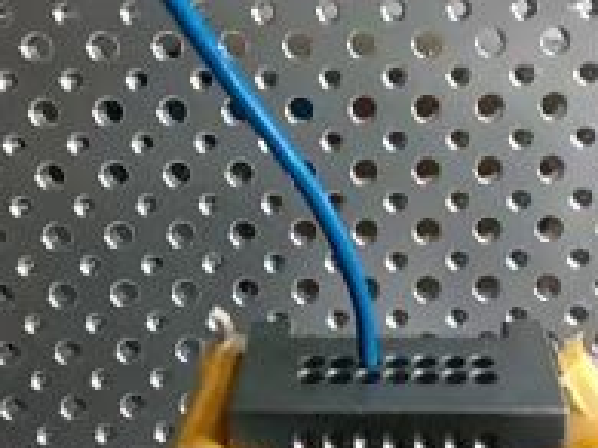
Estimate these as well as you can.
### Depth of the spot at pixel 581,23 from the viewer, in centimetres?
Somewhere near 28.1 cm.

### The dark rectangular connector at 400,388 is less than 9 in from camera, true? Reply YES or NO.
YES

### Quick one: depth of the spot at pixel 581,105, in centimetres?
Around 28.6 cm.

